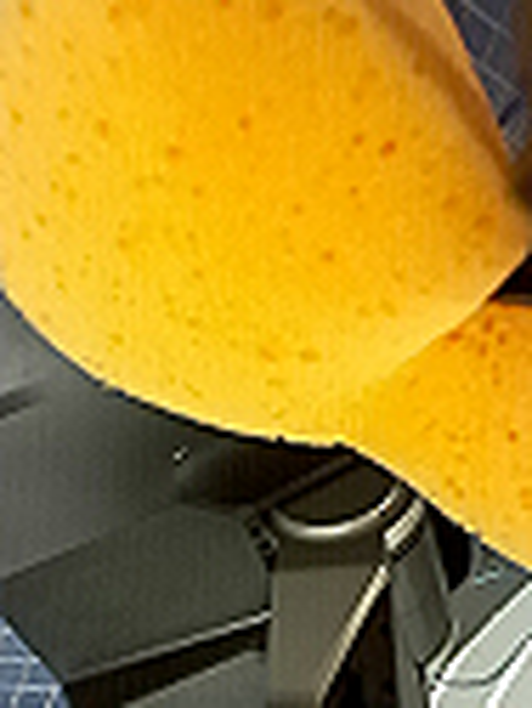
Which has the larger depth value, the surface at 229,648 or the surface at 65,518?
The surface at 229,648.
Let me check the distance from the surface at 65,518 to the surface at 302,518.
0.175 m.
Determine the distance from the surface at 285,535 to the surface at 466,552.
0.210 m.
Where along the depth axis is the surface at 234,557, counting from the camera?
0.452 m.
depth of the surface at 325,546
0.327 m.
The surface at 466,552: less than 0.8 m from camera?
Yes.
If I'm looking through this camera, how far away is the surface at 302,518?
0.344 m.
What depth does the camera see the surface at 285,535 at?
0.342 m.
